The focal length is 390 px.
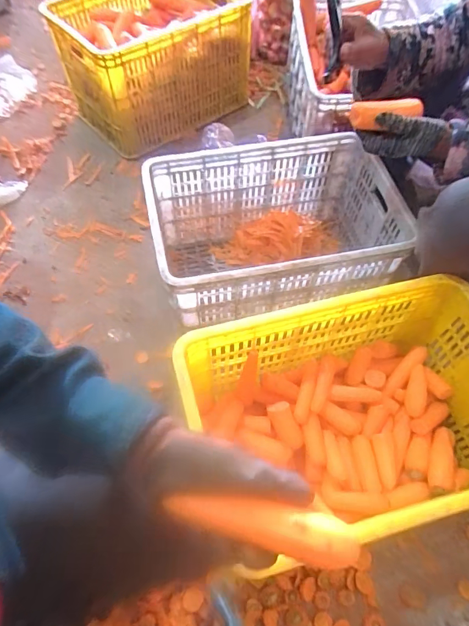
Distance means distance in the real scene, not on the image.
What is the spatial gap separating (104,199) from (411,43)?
877mm

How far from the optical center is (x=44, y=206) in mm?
1258

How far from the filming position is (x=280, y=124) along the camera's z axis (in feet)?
5.12

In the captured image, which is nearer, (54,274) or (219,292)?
(219,292)

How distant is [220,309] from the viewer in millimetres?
847

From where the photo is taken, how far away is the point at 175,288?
2.416 ft

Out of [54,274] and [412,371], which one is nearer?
[412,371]

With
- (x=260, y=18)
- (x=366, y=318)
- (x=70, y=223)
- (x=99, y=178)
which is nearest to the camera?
(x=366, y=318)

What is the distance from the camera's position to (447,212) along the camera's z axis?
674 millimetres

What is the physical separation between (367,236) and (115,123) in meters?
0.88

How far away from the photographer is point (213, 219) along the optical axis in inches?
43.56

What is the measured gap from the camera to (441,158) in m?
0.76

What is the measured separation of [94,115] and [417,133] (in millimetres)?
1166

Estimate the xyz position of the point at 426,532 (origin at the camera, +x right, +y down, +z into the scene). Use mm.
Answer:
(389, 446, 746)

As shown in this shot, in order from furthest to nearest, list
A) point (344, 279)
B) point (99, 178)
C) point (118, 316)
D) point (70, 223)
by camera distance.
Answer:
point (99, 178) → point (70, 223) → point (118, 316) → point (344, 279)

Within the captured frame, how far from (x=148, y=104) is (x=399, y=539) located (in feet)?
4.58

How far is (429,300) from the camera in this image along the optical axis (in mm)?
753

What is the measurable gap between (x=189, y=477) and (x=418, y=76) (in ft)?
3.00

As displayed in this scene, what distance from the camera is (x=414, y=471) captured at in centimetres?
70.8

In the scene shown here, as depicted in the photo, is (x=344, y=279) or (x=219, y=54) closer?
(x=344, y=279)

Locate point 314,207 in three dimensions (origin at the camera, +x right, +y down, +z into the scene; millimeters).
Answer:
(226, -290, 1156)

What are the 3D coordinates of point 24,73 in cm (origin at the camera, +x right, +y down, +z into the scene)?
(-88.0, -98.2, 176.1)

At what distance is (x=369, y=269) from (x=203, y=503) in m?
0.70
